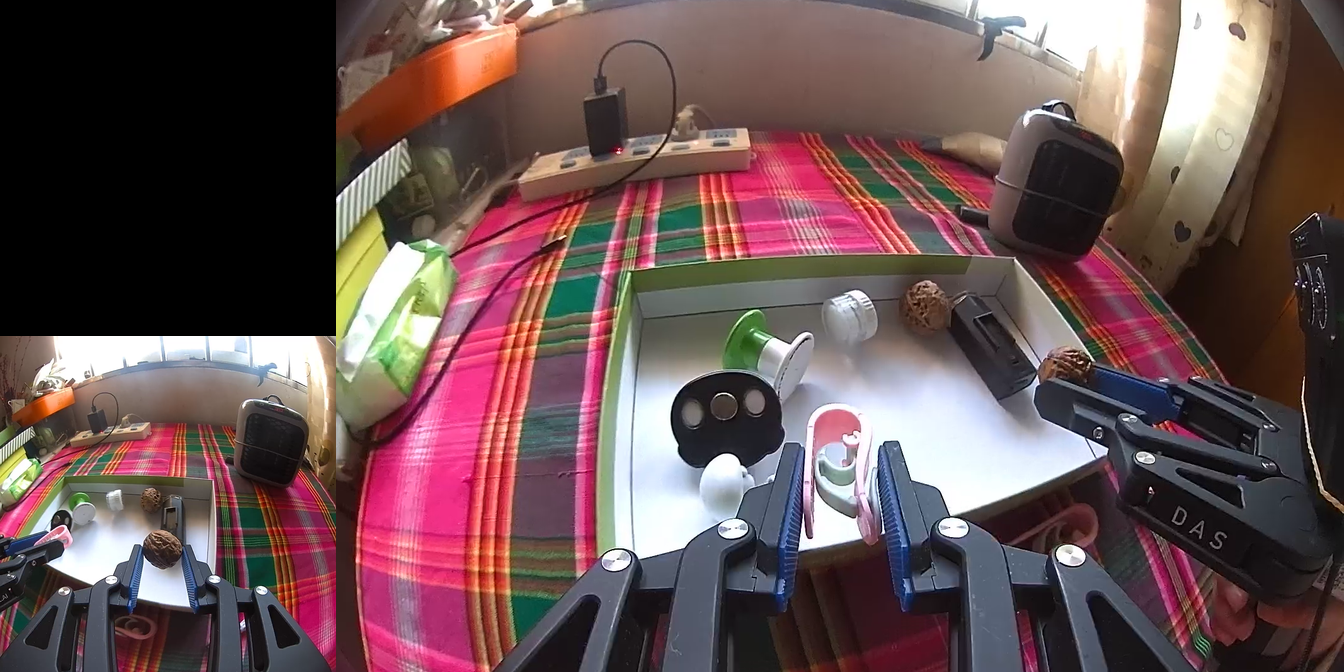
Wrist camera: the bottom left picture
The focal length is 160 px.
(1) Estimate how far from the lens the tabletop at (278, 532) is. Use a full sentence.
Solution: The distance from the camera to the tabletop at (278, 532) is 16.8 cm.
(2) Estimate how far from the lens the spot at (142, 516) is. Use a full sentence.
Solution: The distance from the camera to the spot at (142, 516) is 20.0 cm.
(3) Estimate how far from the lens the spot at (256, 389) is. Use a full sentence.
Solution: The distance from the camera to the spot at (256, 389) is 34.0 cm.
(4) Estimate how far from the lens the spot at (166, 387) is. Use a full sentence.
Solution: The distance from the camera to the spot at (166, 387) is 41.0 cm.
(5) Estimate how far from the lens the spot at (187, 380) is. Use a full sentence.
Solution: The distance from the camera to the spot at (187, 380) is 38.3 cm.
